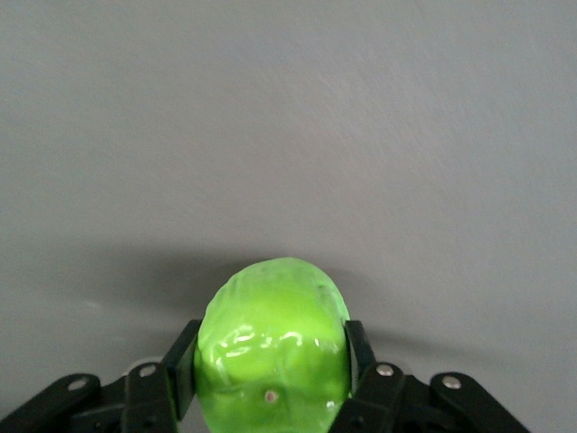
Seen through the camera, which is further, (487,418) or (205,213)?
(205,213)

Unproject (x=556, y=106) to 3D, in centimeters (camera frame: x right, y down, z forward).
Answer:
(15.1, -6.3, 19.6)

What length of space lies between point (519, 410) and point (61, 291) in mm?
290

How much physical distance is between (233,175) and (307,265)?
0.07 m

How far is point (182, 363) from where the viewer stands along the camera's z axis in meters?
0.12

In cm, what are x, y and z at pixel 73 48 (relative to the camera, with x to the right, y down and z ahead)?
(-12.6, -9.8, 20.0)

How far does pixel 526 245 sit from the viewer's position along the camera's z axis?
20.3 cm

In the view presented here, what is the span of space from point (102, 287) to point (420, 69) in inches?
8.95

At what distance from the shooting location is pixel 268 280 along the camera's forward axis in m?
0.14

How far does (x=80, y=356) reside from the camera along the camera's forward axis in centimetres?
21.5

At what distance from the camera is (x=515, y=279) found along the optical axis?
20.5cm

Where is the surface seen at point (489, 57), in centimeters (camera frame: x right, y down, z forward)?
(11.2, -9.1, 19.5)

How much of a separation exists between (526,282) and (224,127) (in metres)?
0.20

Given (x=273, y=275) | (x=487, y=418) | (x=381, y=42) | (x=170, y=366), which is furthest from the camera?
(x=381, y=42)

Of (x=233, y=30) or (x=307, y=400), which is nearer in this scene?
(x=307, y=400)

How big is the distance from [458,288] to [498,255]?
3.0cm

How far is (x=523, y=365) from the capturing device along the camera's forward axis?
0.21 m

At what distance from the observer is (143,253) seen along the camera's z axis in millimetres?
208

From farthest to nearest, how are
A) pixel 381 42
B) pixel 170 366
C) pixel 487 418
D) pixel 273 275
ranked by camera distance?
pixel 381 42 > pixel 273 275 > pixel 170 366 > pixel 487 418

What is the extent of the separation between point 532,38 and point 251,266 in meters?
0.20

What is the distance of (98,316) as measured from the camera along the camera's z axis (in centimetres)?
21.2

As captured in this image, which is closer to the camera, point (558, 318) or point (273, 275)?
point (273, 275)

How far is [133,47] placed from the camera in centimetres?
19.9
